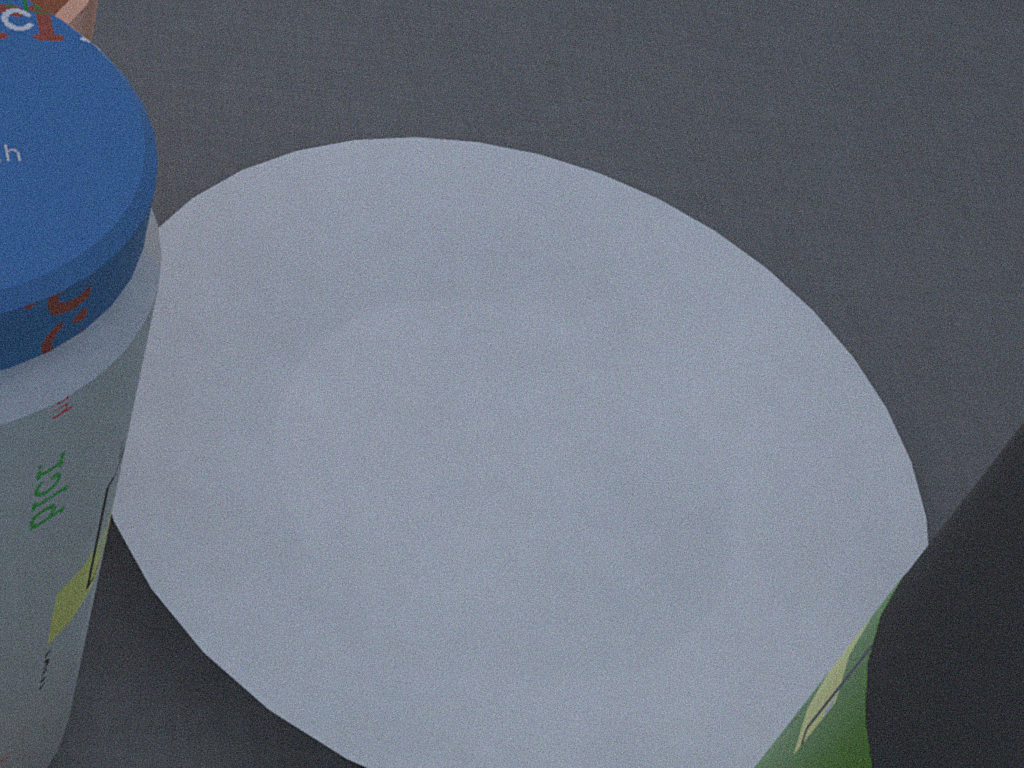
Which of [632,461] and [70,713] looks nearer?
[70,713]

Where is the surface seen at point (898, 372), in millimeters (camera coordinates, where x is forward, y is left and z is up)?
(480, -107, 3)

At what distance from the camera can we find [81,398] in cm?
23.3

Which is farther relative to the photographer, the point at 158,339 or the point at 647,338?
the point at 647,338

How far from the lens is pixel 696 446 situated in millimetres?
431

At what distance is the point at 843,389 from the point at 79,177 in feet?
0.840

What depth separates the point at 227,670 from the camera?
1.082ft

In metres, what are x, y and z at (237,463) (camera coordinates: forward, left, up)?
(0.380, 0.061, -0.018)

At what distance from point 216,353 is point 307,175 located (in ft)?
0.201

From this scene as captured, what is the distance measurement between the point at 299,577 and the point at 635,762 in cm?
8.0

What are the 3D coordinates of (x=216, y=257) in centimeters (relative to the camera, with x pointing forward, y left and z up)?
(40.9, 7.0, 3.0)

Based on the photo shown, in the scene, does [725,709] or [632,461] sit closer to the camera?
[725,709]

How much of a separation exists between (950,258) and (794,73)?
87mm

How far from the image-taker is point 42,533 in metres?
0.250

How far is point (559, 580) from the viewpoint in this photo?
39.0 centimetres

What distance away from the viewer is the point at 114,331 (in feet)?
0.774

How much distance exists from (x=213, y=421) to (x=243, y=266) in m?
0.047

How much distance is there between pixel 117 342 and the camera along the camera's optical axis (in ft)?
0.774

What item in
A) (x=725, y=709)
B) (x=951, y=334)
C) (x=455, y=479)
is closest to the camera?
(x=725, y=709)

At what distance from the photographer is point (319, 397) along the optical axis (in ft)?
1.330

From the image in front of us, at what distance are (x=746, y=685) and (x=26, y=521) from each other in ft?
0.605

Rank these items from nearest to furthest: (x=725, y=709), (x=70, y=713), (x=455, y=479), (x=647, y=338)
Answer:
1. (x=70, y=713)
2. (x=725, y=709)
3. (x=455, y=479)
4. (x=647, y=338)

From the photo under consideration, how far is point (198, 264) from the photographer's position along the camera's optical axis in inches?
15.93
